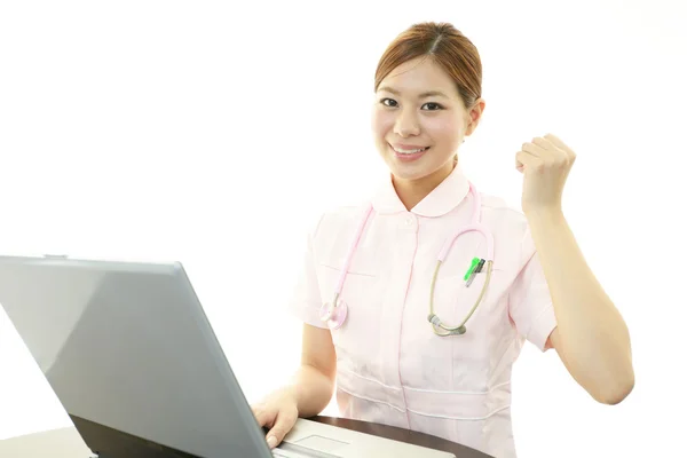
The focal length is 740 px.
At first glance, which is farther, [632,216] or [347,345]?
[632,216]

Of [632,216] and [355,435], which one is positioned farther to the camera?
[632,216]

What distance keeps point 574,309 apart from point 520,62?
56.1 inches

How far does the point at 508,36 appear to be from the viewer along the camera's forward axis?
2.43 metres

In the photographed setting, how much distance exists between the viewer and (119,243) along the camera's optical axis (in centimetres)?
228

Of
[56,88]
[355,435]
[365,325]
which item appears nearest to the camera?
[355,435]

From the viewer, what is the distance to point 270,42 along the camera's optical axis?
95.8 inches

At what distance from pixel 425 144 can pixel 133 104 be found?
47.5 inches

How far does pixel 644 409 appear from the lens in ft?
7.73

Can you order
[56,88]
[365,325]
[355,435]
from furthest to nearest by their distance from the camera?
1. [56,88]
2. [365,325]
3. [355,435]

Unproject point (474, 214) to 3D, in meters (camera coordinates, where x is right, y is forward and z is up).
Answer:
(0.25, 1.43, 0.03)

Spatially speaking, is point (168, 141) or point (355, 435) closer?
point (355, 435)

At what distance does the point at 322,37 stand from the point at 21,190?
3.50ft

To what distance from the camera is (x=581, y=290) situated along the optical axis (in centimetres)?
119

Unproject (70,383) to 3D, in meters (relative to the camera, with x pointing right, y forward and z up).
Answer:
(-0.36, 0.98, -0.20)

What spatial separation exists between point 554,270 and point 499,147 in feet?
4.28

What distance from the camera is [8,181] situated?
215 centimetres

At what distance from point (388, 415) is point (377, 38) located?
146 cm

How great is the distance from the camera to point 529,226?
50.7 inches

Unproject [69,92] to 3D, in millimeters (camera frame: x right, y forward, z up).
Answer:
(-812, 2195, 405)

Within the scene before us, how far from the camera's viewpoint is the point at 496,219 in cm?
143

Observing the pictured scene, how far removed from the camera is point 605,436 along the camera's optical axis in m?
2.44

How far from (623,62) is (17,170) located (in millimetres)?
1859
